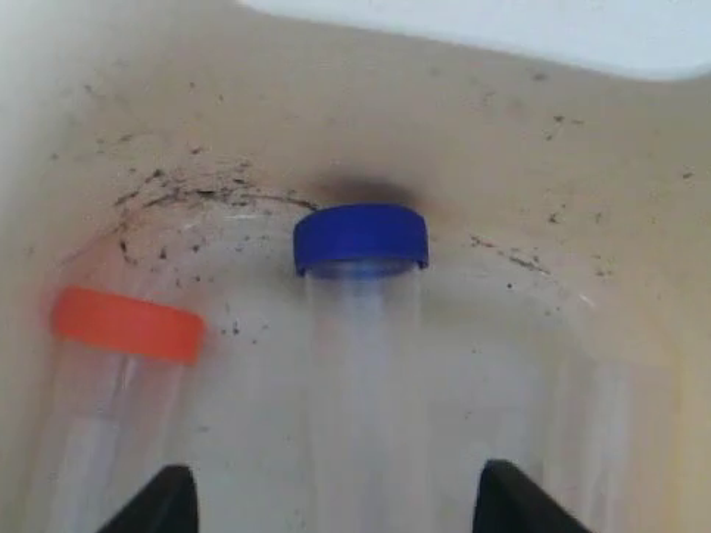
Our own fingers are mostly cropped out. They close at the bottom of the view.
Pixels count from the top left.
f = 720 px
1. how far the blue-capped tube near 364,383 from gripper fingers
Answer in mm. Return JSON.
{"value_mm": 70}
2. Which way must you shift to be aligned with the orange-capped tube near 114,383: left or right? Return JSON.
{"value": "left"}
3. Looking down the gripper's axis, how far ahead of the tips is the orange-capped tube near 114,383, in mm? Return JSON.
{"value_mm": 68}
